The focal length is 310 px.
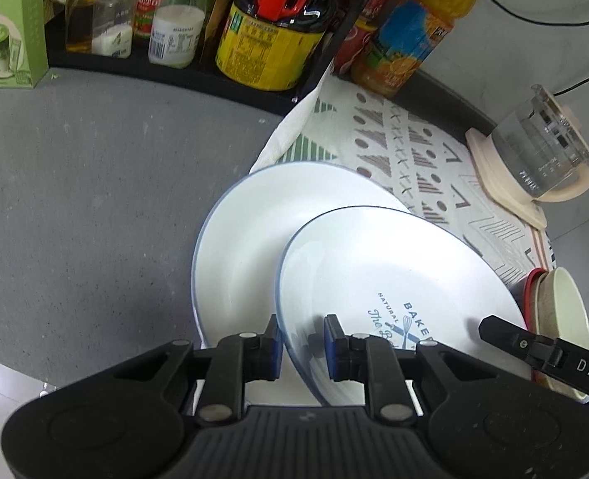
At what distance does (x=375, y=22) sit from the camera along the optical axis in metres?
0.335

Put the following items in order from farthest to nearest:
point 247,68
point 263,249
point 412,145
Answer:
point 412,145
point 247,68
point 263,249

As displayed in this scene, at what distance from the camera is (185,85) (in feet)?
0.928

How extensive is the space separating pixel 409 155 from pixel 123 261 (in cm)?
35.2

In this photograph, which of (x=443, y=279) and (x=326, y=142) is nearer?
(x=443, y=279)

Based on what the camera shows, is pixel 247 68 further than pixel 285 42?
Yes

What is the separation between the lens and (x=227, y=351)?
0.088 meters

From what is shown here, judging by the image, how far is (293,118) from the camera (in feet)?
0.898

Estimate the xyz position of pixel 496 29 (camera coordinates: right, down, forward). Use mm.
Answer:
(327, -350, 335)

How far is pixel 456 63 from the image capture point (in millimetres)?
419

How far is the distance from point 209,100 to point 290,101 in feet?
0.279

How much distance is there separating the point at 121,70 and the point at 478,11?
508mm

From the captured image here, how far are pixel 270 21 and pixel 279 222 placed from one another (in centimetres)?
18.1

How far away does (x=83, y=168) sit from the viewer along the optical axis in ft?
0.691

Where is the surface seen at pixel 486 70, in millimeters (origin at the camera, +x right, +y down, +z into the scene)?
(341, -308, 416)

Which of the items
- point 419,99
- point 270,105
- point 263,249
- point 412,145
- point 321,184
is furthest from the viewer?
point 419,99

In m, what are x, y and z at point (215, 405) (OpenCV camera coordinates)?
(-0.018, 0.037, 0.061)

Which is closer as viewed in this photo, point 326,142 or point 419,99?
point 326,142

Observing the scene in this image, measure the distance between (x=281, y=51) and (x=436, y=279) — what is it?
0.781 feet

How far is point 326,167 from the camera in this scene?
22.8cm

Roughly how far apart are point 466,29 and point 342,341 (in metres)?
0.521

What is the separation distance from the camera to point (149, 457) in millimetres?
42

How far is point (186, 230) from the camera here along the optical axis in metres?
0.226
